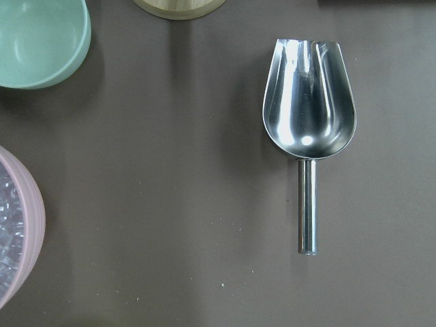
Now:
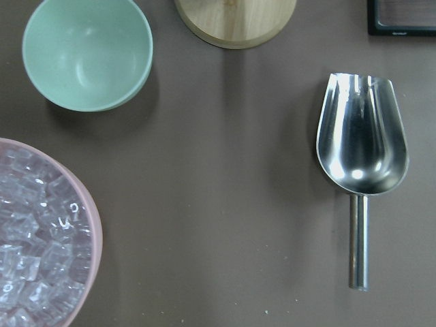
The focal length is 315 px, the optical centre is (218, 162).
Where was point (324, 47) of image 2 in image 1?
[272, 13]
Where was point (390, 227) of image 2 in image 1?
[345, 194]
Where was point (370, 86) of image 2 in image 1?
[318, 51]
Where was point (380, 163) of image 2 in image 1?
[329, 128]
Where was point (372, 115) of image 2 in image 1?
[321, 80]
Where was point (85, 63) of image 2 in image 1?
[25, 40]
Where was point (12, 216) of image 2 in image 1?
out of view
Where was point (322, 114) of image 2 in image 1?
[268, 81]
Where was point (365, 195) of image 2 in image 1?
[313, 160]
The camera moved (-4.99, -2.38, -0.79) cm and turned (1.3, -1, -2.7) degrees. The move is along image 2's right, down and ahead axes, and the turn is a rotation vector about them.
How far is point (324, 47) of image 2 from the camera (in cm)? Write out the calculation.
Same point in image 1: (272, 13)
Lens distortion: small
Without the rotation = (272, 13) rotated by (-1.3, 1, 2.7) degrees = (284, 24)
Shift in x = 284 - 324 = -40 px
Pixels from centre = 284 - 218 = 66 px
Depth = (focal length × move right - pixels from centre × move ahead) / shift = (315 × (-4.99) - 66 × (-0.79)) / (-40) = (-1571.85 - (-52.14)) / (-40) = -1519.71 / (-40) = 38.0 cm
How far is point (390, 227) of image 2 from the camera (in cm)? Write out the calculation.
Same point in image 1: (345, 194)
Lens distortion: small
Without the rotation = (345, 194) rotated by (-1.3, 1, 2.7) degrees = (350, 208)
Shift in x = 350 - 390 = -40 px
Pixels from centre = 350 - 218 = 132 px
Depth = (focal length × move right - pixels from centre × move ahead) / shift = (315 × (-4.99) - 132 × (-0.79)) / (-40) = (-1571.85 - (-104.28)) / (-40) = -1467.57 / (-40) = 36.7 cm
